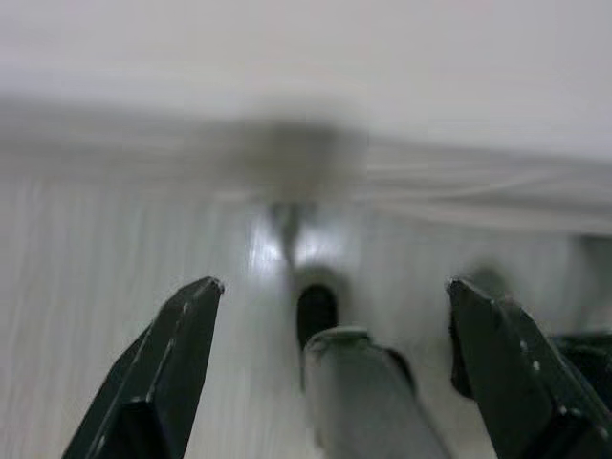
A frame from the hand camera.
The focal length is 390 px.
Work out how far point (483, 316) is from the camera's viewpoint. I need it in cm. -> 9.1 cm.
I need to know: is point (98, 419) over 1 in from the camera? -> Yes.
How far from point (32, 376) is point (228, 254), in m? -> 0.358 m.
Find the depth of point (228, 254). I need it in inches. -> 24.8 in.
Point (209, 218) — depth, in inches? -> 24.6 in.
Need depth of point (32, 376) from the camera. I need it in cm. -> 60.7 cm.
